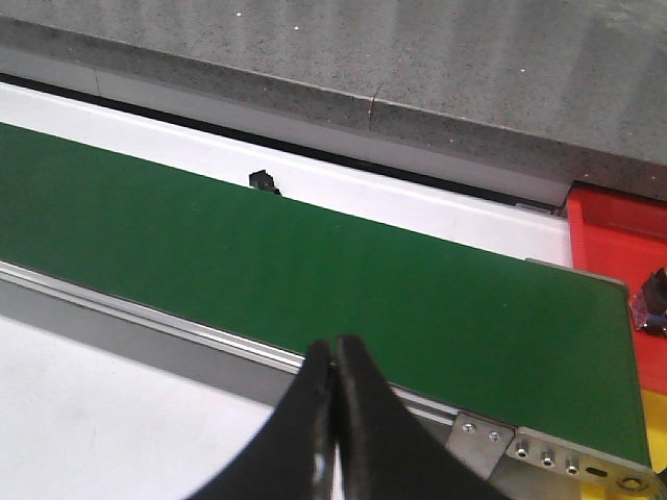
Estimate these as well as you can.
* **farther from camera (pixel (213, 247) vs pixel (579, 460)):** pixel (213, 247)
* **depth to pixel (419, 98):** 21.6 in
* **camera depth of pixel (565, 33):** 28.7 in
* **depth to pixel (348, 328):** 13.4 in
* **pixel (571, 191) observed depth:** 21.4 in
